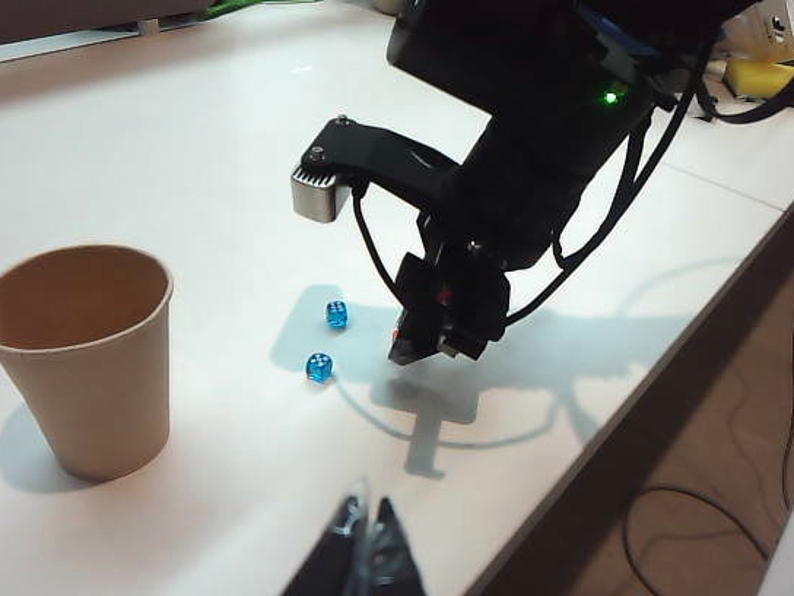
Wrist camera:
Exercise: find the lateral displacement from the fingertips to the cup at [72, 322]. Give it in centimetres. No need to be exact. Something like 16 cm left.
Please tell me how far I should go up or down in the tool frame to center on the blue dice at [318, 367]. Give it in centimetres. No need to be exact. Move the gripper 16 cm down.
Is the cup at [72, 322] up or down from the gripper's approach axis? The gripper should go down.
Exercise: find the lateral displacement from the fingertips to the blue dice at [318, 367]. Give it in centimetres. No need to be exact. Something like 6 cm left.
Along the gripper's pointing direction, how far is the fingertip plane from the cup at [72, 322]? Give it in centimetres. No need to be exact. 20 cm in the pointing direction.
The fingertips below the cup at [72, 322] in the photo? Yes.
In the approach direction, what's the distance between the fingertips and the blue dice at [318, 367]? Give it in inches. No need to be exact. Estimated 9 in.
